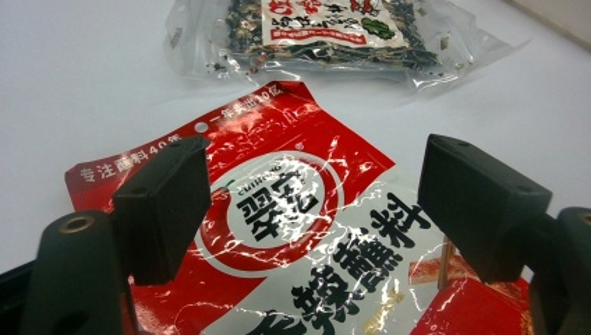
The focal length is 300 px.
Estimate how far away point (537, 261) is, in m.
0.070
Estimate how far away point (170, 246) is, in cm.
7.8
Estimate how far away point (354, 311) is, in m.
0.130
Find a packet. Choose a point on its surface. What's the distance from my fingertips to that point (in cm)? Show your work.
Where the fingertips would meet: at (308, 154), depth ≈ 10.8 cm
Packet: at (413, 42), depth ≈ 25.1 cm
Ahead = object depth - fingertip depth = 25.1 - 10.8 = 14.3 cm
Right of the fingertips ≈ 9.4 cm
Down from the fingertips ≈ -10.0 cm
Straight-line distance = √(ahead² + right² + down²) = √(14.3² + 9.4² + (-10.0)²) = 19.8 cm
